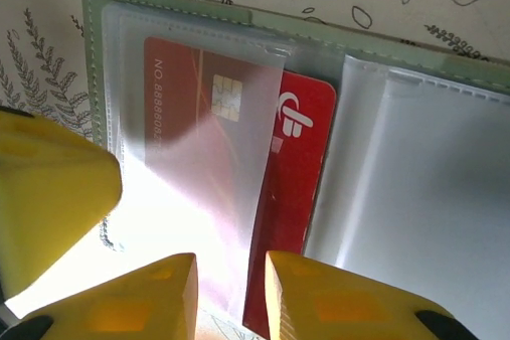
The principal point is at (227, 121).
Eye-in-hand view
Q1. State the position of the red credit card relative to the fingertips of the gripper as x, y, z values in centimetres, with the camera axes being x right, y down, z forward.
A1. (1.5, -2.0, 1.0)

